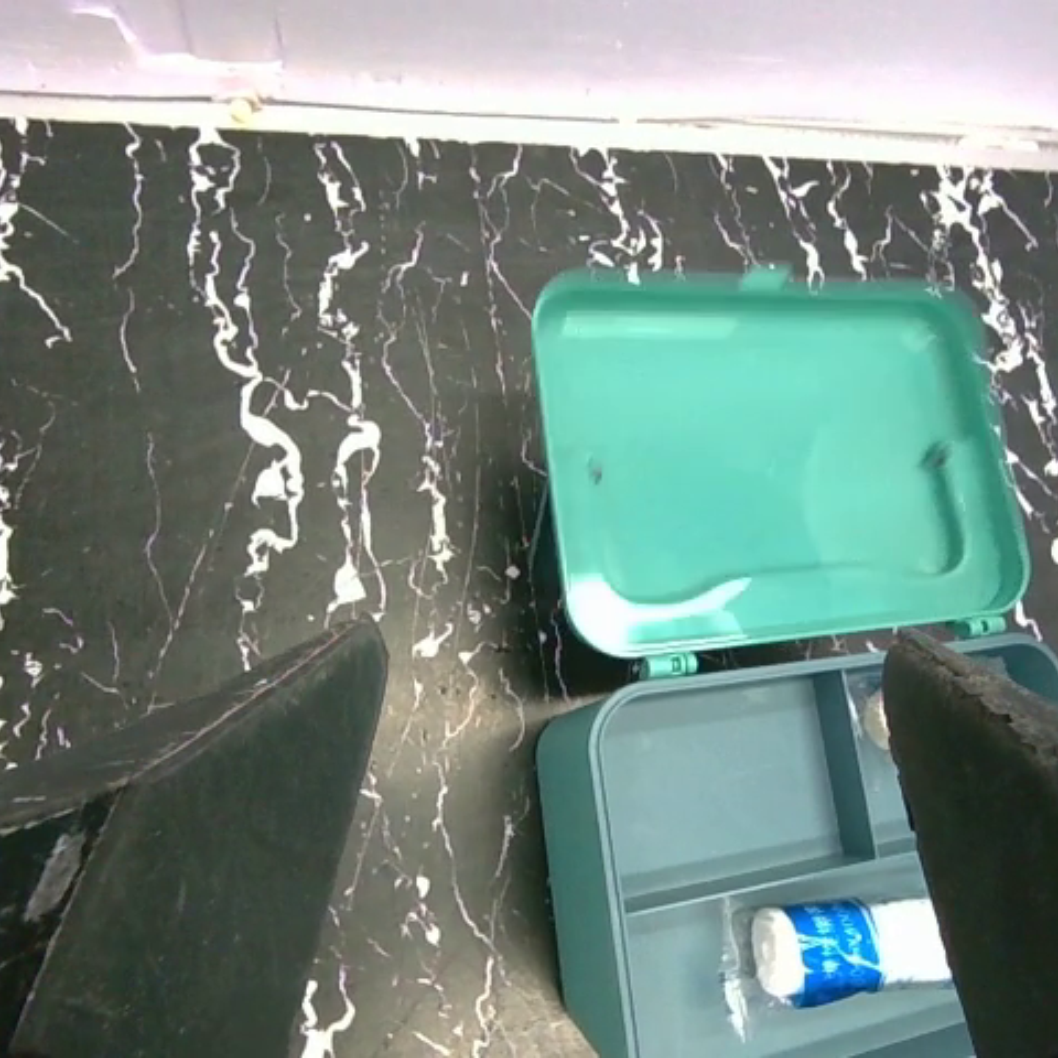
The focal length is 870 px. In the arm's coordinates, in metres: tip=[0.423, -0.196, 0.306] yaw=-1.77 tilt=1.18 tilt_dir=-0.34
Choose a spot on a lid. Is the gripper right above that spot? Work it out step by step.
Lid: at (774, 450)
Going straight down, the gripper lands at: (439, 737)
Gap right in the image ~ 0.126 m
Gap up in the image ~ 0.122 m
Image right, in the arm's axes = (cos(yaw), sin(yaw)) = (cos(-1.77), sin(-1.77)) = (-0.198, -0.980)
Image up, in the arm's axes = (-sin(yaw), cos(yaw)) = (0.980, -0.198)
Move = gap right * image right + gap up * image up = 0.126 * (-0.198, -0.980) + 0.122 * (0.980, -0.198) = (0.095, -0.148) m
Target = tip + move = (0.423, -0.196) + (0.095, -0.148) = (0.518, -0.344) m
Length of the move = sqrt(0.095**2 + (-0.148)**2) = 0.176 m
Lined up (within 0.02 m)? 0.176 >= 0.02, so no
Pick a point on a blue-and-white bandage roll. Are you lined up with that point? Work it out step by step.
Blue-and-white bandage roll: at (818, 953)
Going straight down, the gripper lands at: (439, 737)
Gap right in the image ~ 0.124 m
Gap up in the image ~ -0.079 m
Image right, in the arm's axes = (cos(yaw), sin(yaw)) = (cos(-1.77), sin(-1.77)) = (-0.198, -0.980)
Image up, in the arm's axes = (-sin(yaw), cos(yaw)) = (0.980, -0.198)
Move = gap right * image right + gap up * image up = 0.124 * (-0.198, -0.980) + (-0.079) * (0.980, -0.198) = (-0.102, -0.106) m
Target = tip + move = (0.423, -0.196) + (-0.102, -0.106) = (0.321, -0.302) m
Length of the move = sqrt((-0.102)**2 + (-0.106)**2) = 0.147 m
Lined up (within 0.02 m)? 0.147 >= 0.02, so no
